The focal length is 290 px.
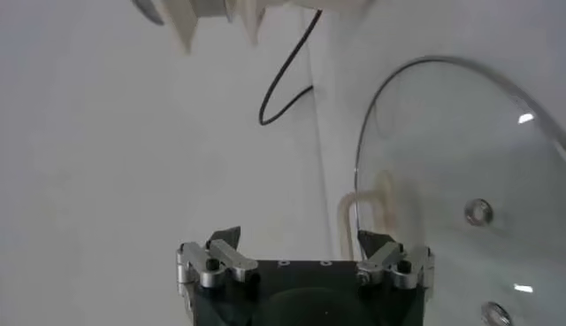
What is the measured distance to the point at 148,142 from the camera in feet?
1.808

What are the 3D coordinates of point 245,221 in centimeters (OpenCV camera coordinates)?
(-7.0, 10.0, 54.5)

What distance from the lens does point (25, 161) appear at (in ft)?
1.731

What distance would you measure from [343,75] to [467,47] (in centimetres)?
22.9

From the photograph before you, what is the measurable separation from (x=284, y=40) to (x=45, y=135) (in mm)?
494

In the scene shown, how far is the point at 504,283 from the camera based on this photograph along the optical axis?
0.157 m

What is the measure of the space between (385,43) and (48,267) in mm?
625

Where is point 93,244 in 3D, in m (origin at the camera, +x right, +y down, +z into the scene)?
(-0.338, 0.137, 0.515)

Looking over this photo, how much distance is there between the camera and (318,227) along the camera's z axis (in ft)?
1.813

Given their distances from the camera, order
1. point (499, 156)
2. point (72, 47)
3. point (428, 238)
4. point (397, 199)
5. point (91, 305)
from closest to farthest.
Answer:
point (499, 156)
point (428, 238)
point (397, 199)
point (91, 305)
point (72, 47)

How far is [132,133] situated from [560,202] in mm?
594

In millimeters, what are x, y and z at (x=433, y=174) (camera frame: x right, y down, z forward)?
(108, 4, 208)

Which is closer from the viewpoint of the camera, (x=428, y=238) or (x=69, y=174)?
(x=428, y=238)

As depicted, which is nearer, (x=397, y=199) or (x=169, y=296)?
(x=397, y=199)

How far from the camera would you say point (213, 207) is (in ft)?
1.781

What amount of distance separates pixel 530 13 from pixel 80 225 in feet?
2.085

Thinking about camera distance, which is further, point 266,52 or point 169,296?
point 266,52

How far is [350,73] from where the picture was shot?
35.8cm

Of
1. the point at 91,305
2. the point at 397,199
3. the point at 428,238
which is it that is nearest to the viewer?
the point at 428,238

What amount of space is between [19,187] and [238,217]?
0.395m

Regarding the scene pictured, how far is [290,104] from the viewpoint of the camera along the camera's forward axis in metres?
0.582

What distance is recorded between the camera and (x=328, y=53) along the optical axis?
1.462 feet

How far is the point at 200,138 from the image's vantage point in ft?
1.837
